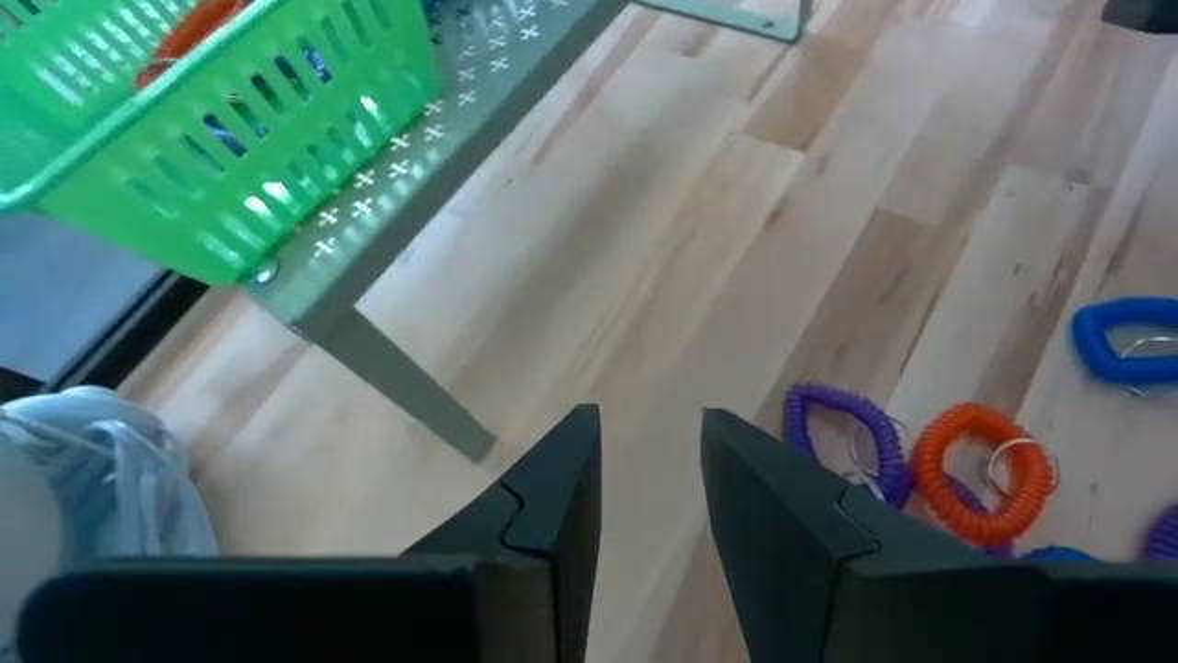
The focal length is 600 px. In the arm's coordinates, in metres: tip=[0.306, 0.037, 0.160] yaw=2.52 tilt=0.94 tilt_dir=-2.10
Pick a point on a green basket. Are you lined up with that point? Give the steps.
Green basket: at (203, 129)
Going straight down, the gripper lands at: (669, 593)
Gap right in the picture ≈ -0.096 m
Gap up in the picture ≈ 0.069 m
Picture right, in the arm's axes = (cos(yaw), sin(yaw)) = (cos(2.52), sin(2.52)) = (-0.813, 0.582)
Picture up, in the arm's axes = (-sin(yaw), cos(yaw)) = (-0.582, -0.813)
Move = gap right × picture right + gap up × picture up = -0.096 × (-0.813, 0.582) + 0.069 × (-0.582, -0.813) = (0.038, -0.112) m
Goal = tip + move = (0.306, 0.037) + (0.038, -0.112) = (0.344, -0.075) m
Distance to move = √(0.038² + (-0.112)²) = 0.118 m
Lined up (within 0.02 m)? 0.118 ≥ 0.02, so no
